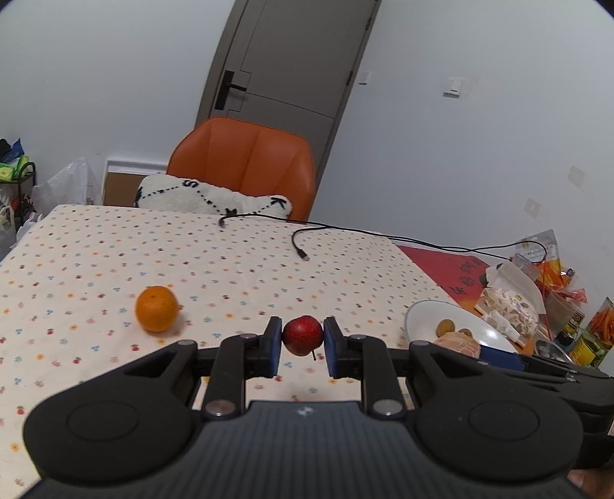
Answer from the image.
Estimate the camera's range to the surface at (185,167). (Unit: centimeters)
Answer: About 81.6 centimeters
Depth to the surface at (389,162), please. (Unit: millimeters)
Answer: About 1344 millimeters
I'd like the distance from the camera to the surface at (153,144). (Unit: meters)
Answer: About 1.382 meters
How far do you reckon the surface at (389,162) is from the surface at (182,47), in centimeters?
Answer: About 130.8 centimeters
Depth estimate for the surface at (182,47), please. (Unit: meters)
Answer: About 1.148 meters
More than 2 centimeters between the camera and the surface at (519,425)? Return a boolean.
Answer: True
